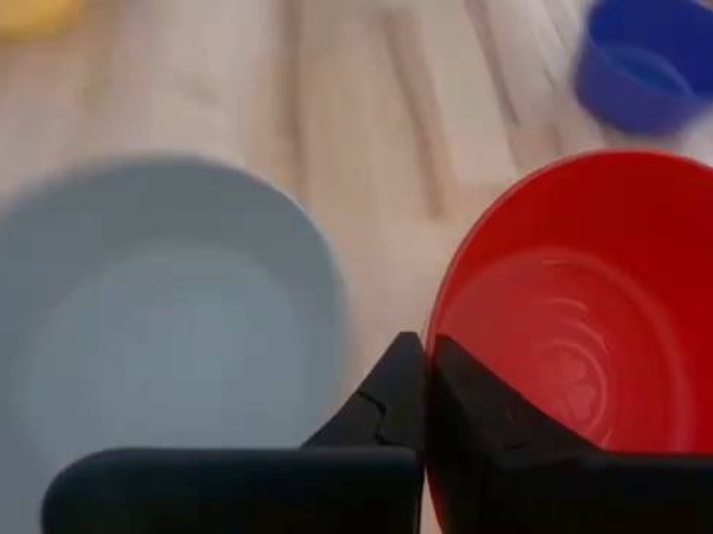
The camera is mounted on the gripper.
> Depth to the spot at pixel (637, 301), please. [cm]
13.9 cm
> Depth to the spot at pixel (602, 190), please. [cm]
12.6 cm
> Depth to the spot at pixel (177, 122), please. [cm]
31.3 cm
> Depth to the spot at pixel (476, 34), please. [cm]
37.8 cm
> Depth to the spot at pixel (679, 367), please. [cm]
13.7 cm
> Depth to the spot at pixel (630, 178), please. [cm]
12.4 cm
